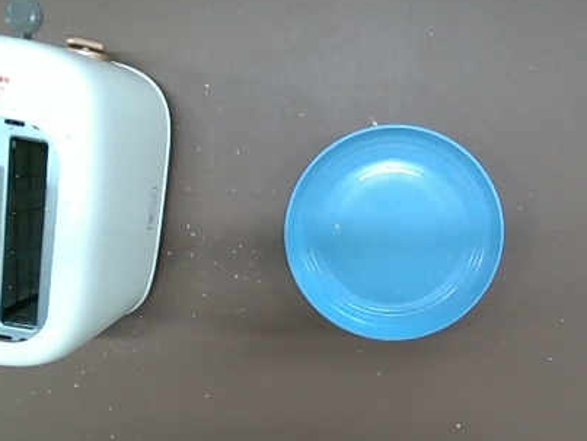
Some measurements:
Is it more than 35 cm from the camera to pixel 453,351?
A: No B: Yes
B: Yes
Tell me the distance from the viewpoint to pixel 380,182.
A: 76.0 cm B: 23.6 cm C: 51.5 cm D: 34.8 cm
C: 51.5 cm
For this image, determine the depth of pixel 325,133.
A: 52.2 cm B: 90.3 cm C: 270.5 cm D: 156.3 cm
A: 52.2 cm
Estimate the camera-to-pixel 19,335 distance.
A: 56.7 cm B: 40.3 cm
B: 40.3 cm
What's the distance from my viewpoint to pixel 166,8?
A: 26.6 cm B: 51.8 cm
B: 51.8 cm
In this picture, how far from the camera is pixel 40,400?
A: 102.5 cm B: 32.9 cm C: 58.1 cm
C: 58.1 cm
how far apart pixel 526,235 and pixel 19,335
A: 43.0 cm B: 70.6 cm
A: 43.0 cm
